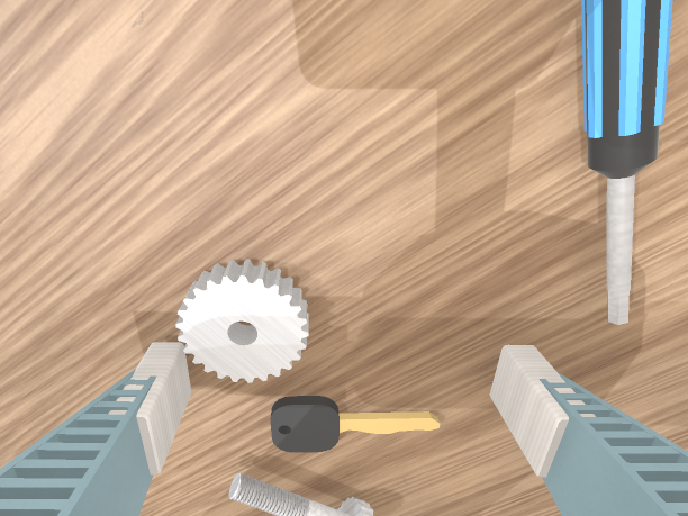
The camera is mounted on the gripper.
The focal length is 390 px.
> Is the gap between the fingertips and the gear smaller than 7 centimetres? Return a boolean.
True
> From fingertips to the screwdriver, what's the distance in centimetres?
That's about 8.5 centimetres.
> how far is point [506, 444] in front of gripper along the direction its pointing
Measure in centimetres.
That'd be 0.5 centimetres.
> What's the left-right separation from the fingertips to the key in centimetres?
0.4 centimetres to the left, approximately.
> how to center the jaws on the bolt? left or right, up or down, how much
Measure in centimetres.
Approximately 1.0 centimetres to the left and 5.4 centimetres down.
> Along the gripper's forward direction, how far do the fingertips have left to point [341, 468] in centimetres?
Estimated 0.6 centimetres.
